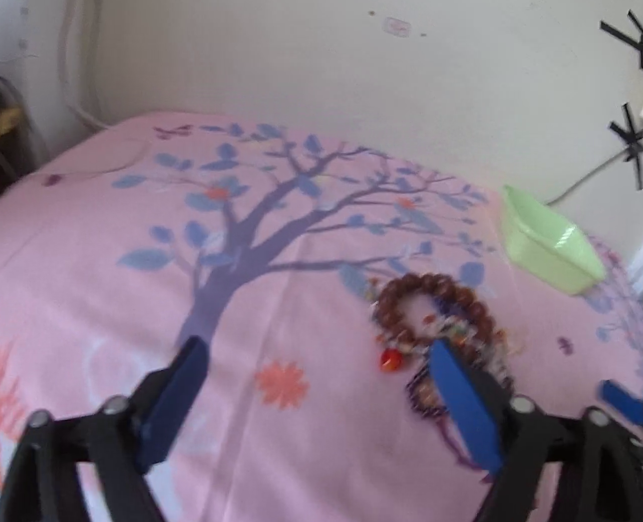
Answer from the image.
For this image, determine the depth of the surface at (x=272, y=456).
About 14.3 centimeters from the camera.

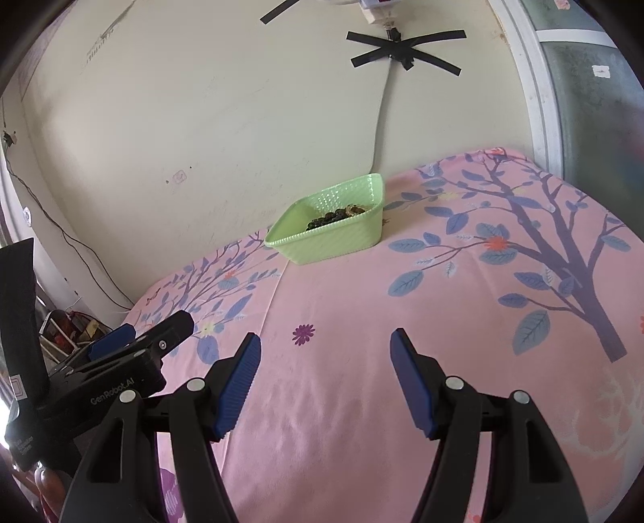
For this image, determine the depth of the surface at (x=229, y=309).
About 35.0 centimeters from the camera.

